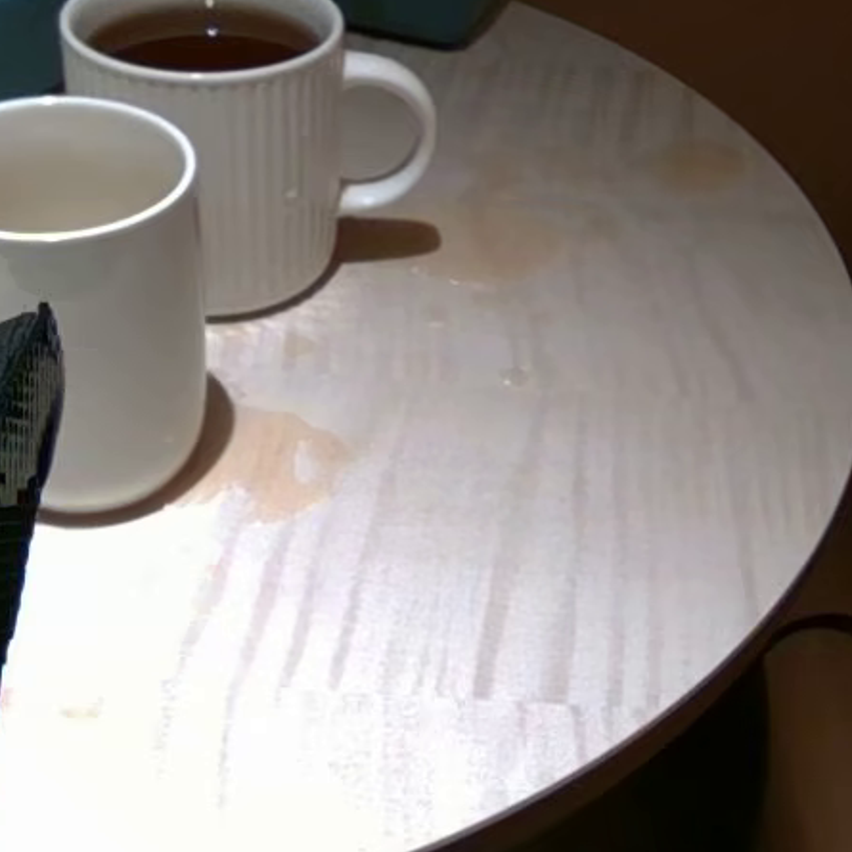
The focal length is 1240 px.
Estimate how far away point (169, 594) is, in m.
0.34
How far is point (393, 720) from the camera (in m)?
0.31
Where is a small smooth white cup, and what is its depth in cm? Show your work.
Position in the image: (44, 179)
Endpoints: (31, 100), (128, 504)
Size in the image = √((128 − 31)² + (504 − 100)²) = 415 px
Physical size ≈ 11.3 cm
Distance = focal length × physical size / size in the image = 1240 × 11.3 / 415 = 33.8 cm
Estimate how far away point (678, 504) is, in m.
0.37
